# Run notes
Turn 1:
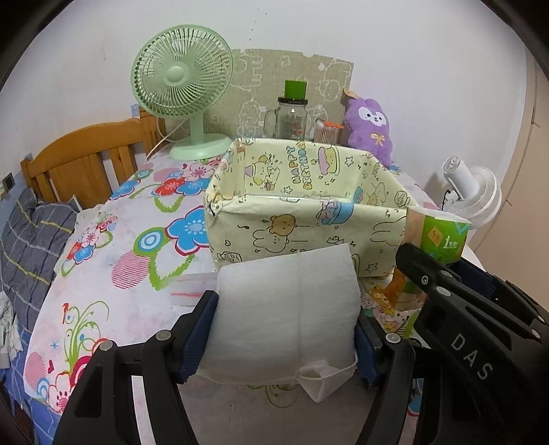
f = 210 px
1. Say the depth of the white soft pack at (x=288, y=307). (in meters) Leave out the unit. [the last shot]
0.094
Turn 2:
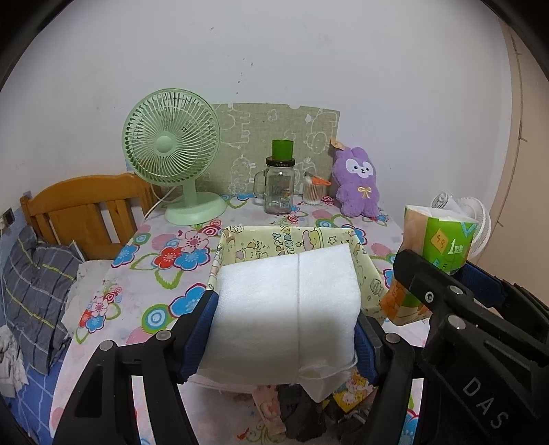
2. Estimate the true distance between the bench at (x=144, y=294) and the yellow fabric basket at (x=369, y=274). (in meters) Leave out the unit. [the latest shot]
0.345
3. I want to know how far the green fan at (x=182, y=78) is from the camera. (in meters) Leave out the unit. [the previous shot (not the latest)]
0.277
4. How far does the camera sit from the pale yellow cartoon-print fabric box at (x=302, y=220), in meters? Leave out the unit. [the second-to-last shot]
0.158
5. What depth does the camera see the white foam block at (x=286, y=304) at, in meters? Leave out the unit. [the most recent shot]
0.093
